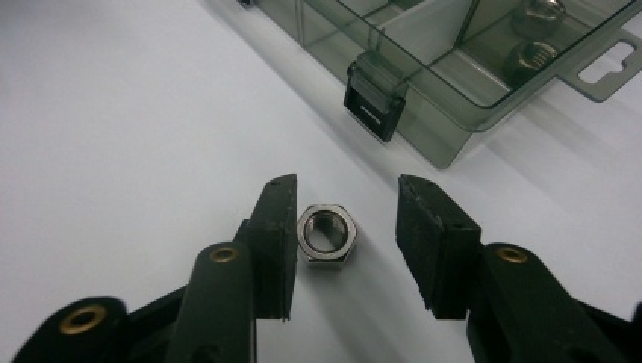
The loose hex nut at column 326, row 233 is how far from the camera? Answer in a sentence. From the viewpoint of this photo, the loose hex nut at column 326, row 233 is 5.0 inches away.
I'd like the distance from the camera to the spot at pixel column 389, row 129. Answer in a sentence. The depth of the spot at pixel column 389, row 129 is 5.3 inches.
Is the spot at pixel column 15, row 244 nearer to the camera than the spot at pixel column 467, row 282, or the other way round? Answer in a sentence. From the camera's viewpoint, the closer of the spot at pixel column 467, row 282 and the spot at pixel column 15, row 244 is the spot at pixel column 467, row 282.
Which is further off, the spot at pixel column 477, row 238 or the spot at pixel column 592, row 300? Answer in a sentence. Of the spot at pixel column 477, row 238 and the spot at pixel column 592, row 300, the more distant from the viewpoint is the spot at pixel column 592, row 300.
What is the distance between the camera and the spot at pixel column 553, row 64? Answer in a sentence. Relative to the camera, the spot at pixel column 553, row 64 sits at a depth of 4.3 inches.
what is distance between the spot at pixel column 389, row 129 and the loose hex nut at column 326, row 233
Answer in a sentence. The actual distance between the spot at pixel column 389, row 129 and the loose hex nut at column 326, row 233 is close to 1.9 inches.
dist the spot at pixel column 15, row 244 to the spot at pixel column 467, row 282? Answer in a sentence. The straight-line distance between the spot at pixel column 15, row 244 and the spot at pixel column 467, row 282 is 6.1 inches.
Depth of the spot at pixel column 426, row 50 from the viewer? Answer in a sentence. The camera is separated from the spot at pixel column 426, row 50 by 6.0 inches.
